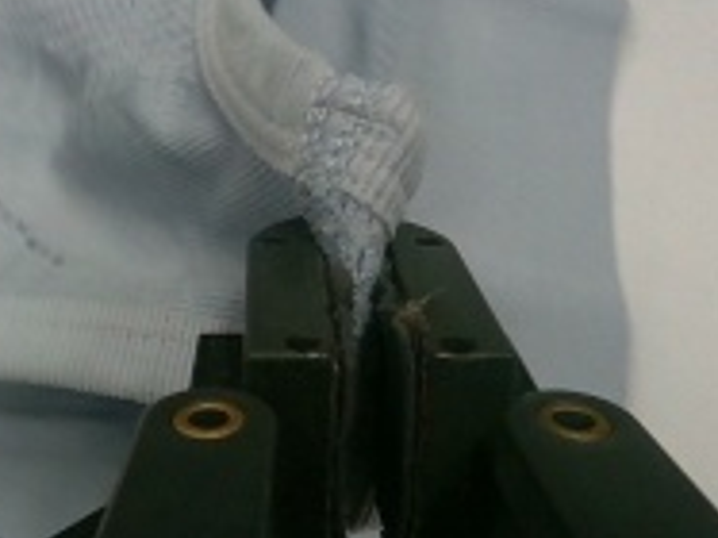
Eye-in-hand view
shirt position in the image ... x=28, y=186
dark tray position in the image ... no dark tray in this image
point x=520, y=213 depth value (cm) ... 19.0
